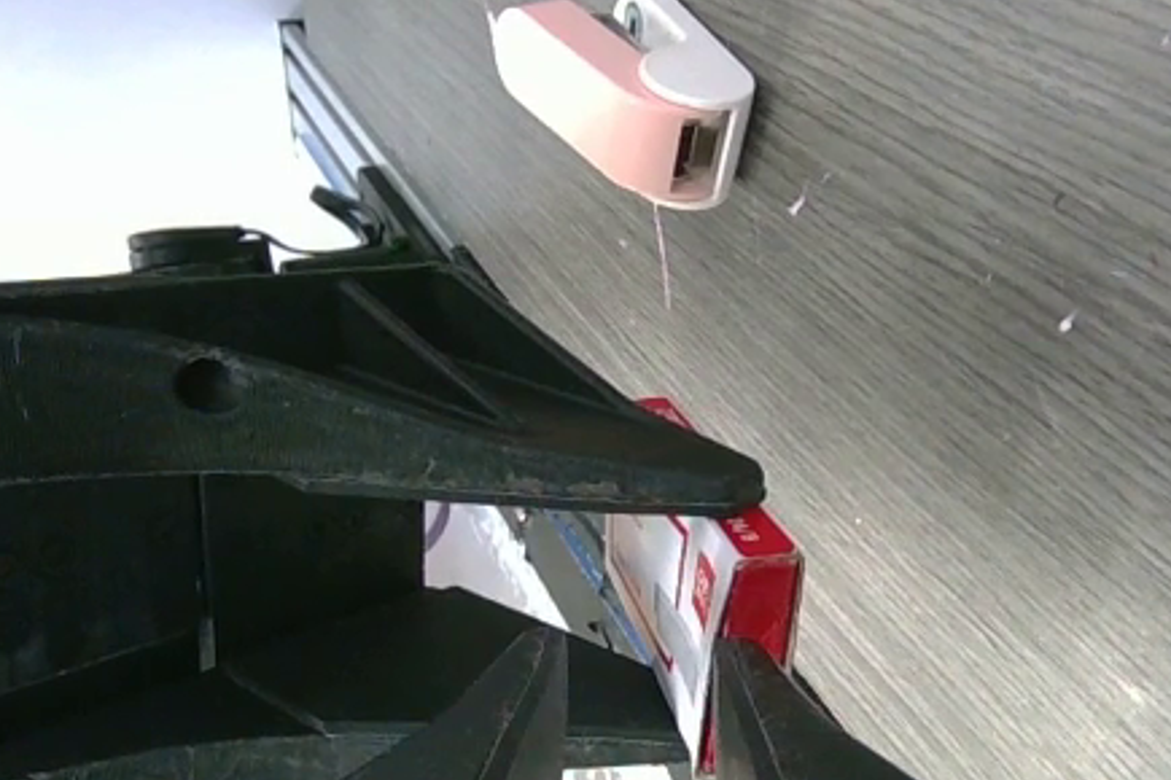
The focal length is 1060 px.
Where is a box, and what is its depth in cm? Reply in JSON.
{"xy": [701, 582], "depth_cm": 16.2}
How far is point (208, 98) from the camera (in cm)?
69.9
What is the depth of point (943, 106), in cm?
18.7
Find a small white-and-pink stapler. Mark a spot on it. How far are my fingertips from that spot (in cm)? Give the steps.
Where the fingertips would meet: at (637, 652), depth ≈ 14.9 cm
Small white-and-pink stapler: at (642, 90), depth ≈ 22.8 cm
Forward = object depth - fingertip depth = 22.8 - 14.9 = 7.9 cm
Right of the fingertips ≈ 0.0 cm
Down from the fingertips ≈ -11.2 cm
Straight-line distance = sqrt(forward^2 + right^2 + down^2) = sqrt(7.9^2 + 0.0^2 + (-11.2)^2) = 13.7 cm
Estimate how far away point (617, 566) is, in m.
0.21
